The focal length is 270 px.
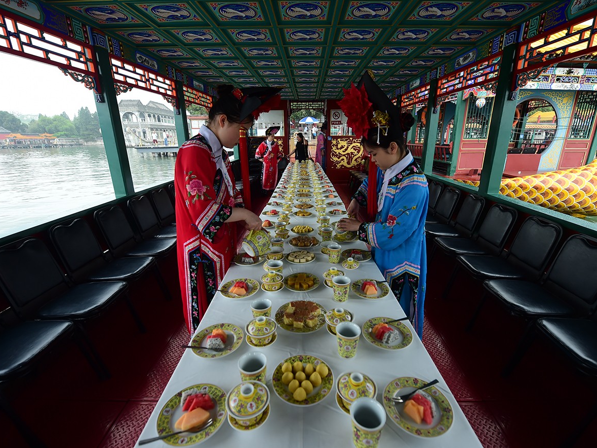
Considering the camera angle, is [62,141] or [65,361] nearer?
[65,361]

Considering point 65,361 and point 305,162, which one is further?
point 305,162

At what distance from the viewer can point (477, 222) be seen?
357 cm

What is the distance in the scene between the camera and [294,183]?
5.05 meters

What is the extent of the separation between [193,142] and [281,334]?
1280 millimetres

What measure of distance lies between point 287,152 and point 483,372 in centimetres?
1107

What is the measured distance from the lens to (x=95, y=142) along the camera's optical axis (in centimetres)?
396

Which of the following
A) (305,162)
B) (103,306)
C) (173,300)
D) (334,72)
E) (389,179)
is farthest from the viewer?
(305,162)

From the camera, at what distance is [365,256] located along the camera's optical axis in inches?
78.2

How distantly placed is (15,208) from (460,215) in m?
6.03

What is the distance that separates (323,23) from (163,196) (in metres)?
3.43

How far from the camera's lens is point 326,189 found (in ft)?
14.9

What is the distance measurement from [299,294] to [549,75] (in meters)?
10.9

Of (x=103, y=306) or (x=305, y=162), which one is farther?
(x=305, y=162)

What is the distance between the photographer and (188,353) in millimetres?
1117

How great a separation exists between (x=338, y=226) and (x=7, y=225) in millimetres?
3145

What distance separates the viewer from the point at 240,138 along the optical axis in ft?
6.61

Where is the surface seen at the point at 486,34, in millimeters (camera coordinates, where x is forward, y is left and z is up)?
(3826, -2726, 2734)

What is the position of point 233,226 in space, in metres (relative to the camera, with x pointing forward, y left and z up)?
(2.21, 0.53, -0.02)

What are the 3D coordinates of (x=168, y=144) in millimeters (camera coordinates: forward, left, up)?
(17022, 8168, 4987)

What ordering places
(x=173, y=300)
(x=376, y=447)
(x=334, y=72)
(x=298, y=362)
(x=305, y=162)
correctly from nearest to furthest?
1. (x=376, y=447)
2. (x=298, y=362)
3. (x=173, y=300)
4. (x=334, y=72)
5. (x=305, y=162)

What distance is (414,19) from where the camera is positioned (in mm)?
3378

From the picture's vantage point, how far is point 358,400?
796 mm
